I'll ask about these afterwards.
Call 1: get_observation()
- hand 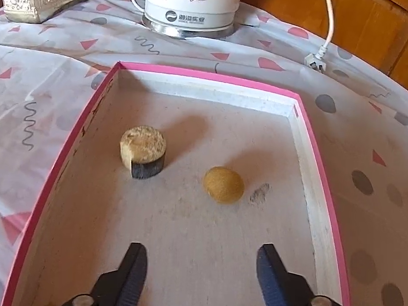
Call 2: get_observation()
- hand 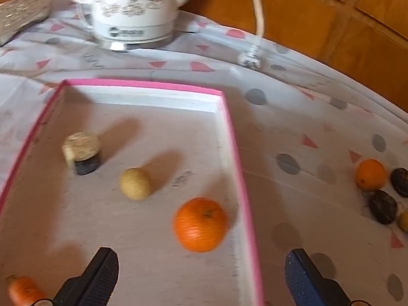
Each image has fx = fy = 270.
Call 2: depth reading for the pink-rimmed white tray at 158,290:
6.9 inches.
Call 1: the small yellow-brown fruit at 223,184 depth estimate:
7.1 inches.
